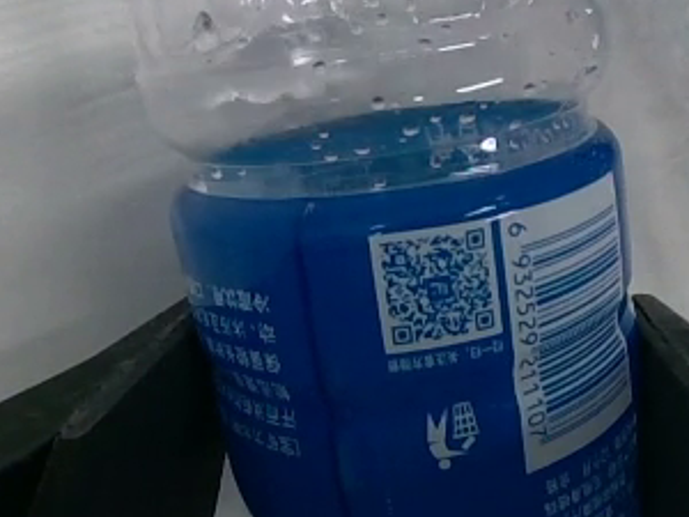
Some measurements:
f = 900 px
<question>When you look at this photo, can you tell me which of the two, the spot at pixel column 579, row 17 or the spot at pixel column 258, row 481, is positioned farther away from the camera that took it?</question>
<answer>spot at pixel column 579, row 17</answer>
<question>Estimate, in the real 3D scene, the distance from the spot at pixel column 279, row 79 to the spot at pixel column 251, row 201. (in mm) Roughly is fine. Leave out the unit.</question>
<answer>55</answer>
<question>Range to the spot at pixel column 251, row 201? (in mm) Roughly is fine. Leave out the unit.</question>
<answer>107</answer>
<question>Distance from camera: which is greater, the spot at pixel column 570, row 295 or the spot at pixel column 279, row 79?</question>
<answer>spot at pixel column 279, row 79</answer>
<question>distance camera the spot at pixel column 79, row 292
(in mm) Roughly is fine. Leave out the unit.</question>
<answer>156</answer>
